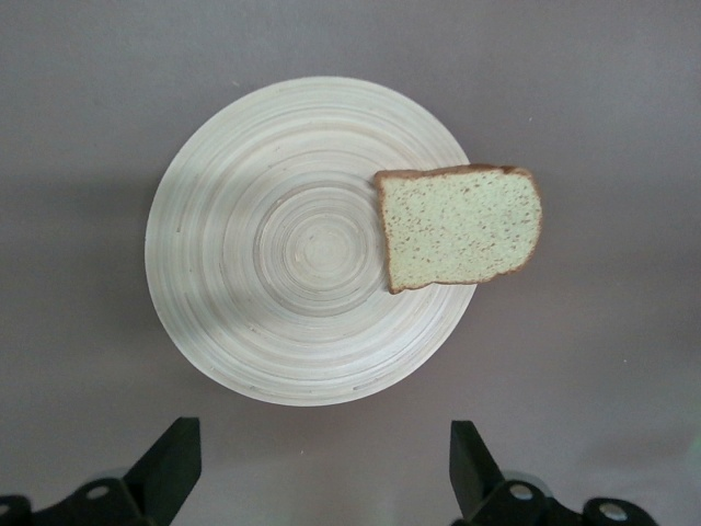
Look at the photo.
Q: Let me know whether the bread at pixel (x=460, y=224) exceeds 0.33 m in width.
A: No.
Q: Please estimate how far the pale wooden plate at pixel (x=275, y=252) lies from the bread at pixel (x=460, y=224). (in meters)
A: 0.17
